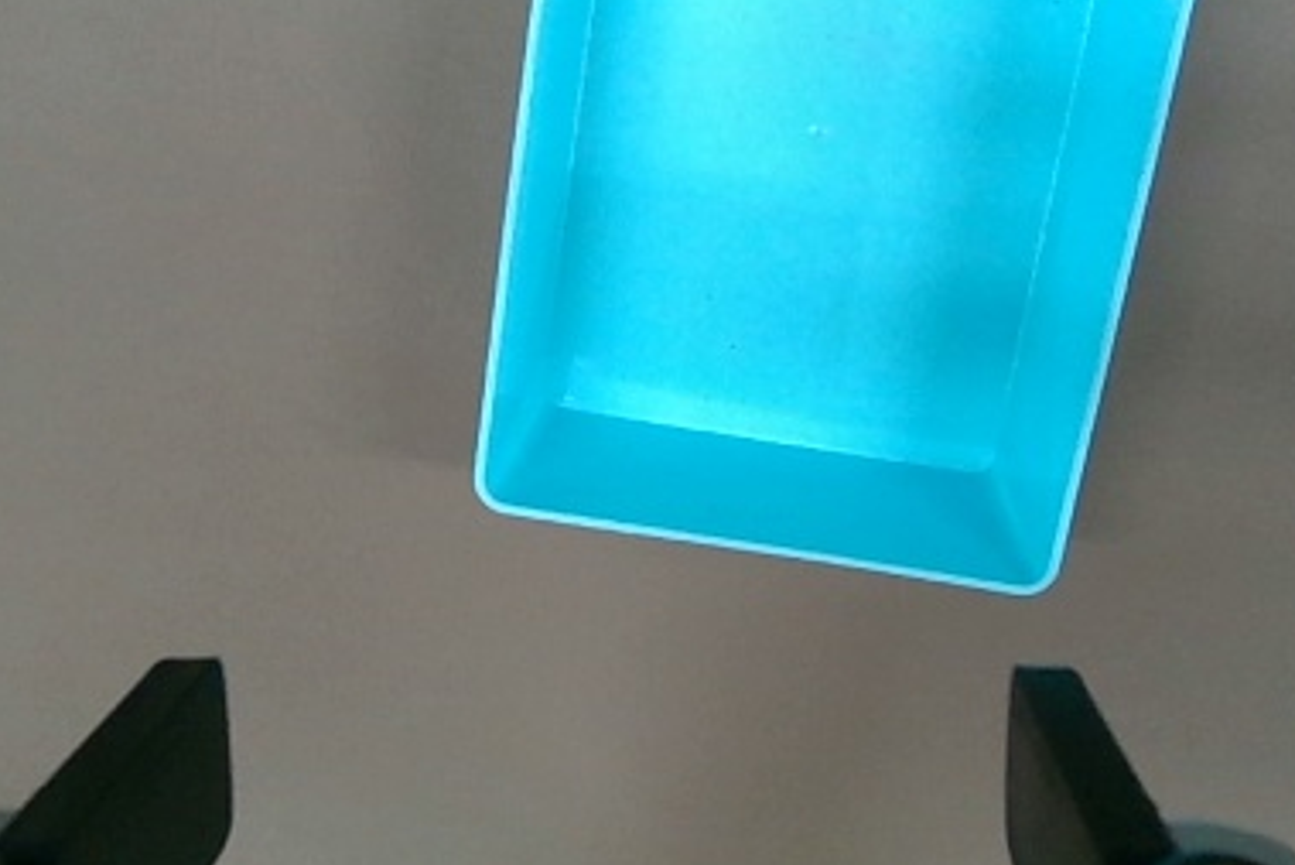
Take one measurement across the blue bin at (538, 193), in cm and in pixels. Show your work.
Physical span ≈ 24.5 cm
Edge pixels: (520, 97), (1148, 194)
Span in the image = √((1148 − 520)² + (194 − 97)²) = 635 px
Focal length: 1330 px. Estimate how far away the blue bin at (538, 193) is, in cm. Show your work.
Distance = focal length × physical span / span in the image = 1330 × 24.5 / 635 = 51.3 cm
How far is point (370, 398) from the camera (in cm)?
64.2
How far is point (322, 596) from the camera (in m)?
0.67
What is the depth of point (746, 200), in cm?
61.4
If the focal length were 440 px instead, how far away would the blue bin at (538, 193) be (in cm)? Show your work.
Distance = focal length × physical span / span in the image = 440 × 24.5 / 635 = 17.0 cm
